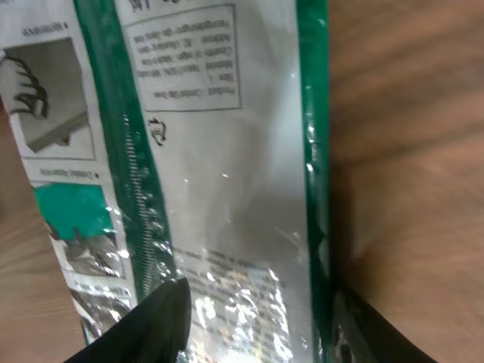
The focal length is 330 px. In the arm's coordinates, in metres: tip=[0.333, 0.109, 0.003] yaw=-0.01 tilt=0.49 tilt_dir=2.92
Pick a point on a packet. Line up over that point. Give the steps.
Packet: at (163, 92)
Going straight down, the gripper lands at: (255, 297)
Gap right in the image ≈ -0.026 m
Gap up in the image ≈ 0.058 m
Image right, in the arm's axes = (cos(yaw), sin(yaw)) = (cos(-0.01), sin(-0.01)) = (1.000, -0.010)
Image up, in the arm's axes = (-sin(yaw), cos(yaw)) = (0.010, 1.000)
Move = gap right × image right + gap up × image up = -0.026 × (1.000, -0.010) + 0.058 × (0.010, 1.000) = (-0.025, 0.058) m
New position = tip + move = (0.333, 0.109) + (-0.025, 0.058) = (0.308, 0.167) m
Distance to move = √((-0.025)² + 0.058²) = 0.063 m
Lined up already (within 0.02 m)? 0.063 ≥ 0.02, so no
